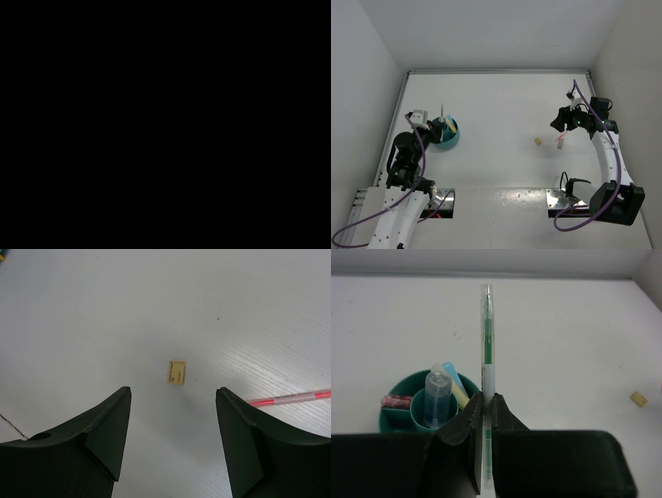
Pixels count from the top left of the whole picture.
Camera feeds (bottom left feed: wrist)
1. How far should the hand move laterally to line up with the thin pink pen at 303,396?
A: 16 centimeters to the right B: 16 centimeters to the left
A
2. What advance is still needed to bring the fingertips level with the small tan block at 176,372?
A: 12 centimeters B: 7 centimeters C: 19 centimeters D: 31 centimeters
A
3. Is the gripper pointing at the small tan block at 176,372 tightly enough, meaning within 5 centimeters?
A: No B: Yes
A
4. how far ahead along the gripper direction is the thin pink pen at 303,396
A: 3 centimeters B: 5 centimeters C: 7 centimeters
C
